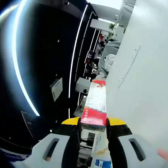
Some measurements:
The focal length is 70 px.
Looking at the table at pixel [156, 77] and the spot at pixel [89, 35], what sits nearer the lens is the table at pixel [156, 77].
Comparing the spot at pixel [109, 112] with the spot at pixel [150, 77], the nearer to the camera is the spot at pixel [150, 77].
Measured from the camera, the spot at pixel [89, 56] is 3.23 metres away.
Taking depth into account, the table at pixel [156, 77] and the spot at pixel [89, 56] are 3.33 metres apart.
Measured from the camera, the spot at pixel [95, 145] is 0.39 metres away.
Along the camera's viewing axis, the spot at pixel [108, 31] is 3.97 metres out.
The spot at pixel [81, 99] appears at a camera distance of 5.37 metres.
